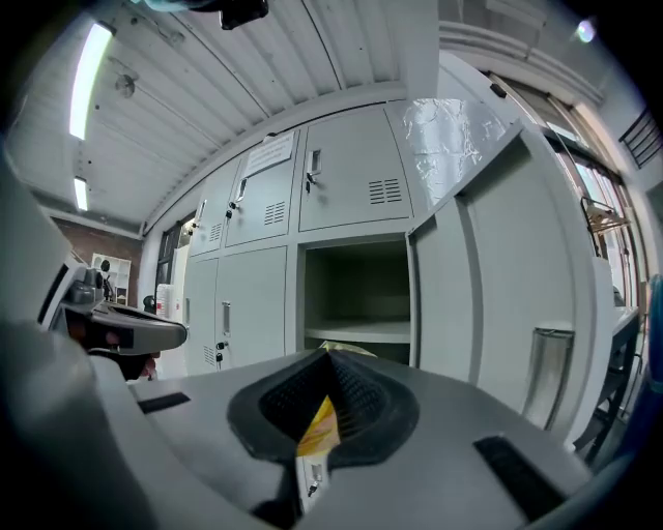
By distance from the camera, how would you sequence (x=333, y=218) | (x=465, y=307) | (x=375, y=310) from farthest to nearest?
(x=375, y=310) → (x=333, y=218) → (x=465, y=307)

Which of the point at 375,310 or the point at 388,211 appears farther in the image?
the point at 375,310

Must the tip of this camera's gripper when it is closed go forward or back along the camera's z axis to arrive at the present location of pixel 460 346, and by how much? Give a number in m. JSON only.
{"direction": "forward", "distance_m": 0.026}

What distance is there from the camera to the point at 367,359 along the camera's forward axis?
0.267ft

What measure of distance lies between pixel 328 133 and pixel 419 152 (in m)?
0.273

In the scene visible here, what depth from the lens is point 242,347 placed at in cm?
37.0

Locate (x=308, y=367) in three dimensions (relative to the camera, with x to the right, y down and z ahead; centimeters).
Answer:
(-1.2, 5.4, 7.7)

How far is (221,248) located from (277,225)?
23.9 centimetres

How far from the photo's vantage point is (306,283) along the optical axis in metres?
0.382

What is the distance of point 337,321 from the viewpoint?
19.62 inches

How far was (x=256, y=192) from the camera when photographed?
17.48 inches

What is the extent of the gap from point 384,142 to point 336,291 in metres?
0.587

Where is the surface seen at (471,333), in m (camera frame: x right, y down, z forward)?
(0.141, 0.065, 0.119)

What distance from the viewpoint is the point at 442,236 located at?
0.175m

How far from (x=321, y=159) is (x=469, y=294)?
44.5 centimetres

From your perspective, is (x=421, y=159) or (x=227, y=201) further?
(x=227, y=201)

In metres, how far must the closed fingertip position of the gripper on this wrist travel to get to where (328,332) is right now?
0.269

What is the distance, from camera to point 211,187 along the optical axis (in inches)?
22.31

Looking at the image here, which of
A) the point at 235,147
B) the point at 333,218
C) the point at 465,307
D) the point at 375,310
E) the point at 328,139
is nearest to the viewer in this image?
the point at 465,307

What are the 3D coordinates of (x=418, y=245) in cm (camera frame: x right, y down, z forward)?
(16.2, -4.4, 26.8)

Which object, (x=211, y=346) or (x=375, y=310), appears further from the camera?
(x=375, y=310)

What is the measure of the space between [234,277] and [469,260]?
0.510m

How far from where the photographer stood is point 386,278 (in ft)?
2.146

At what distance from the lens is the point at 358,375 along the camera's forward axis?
67mm

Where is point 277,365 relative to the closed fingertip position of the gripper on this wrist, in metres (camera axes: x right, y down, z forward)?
(-0.021, -0.002, -0.034)

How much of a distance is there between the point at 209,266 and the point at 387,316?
0.691m

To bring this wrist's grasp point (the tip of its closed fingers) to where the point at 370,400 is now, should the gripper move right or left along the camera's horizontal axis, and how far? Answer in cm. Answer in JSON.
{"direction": "right", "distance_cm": 2.5}
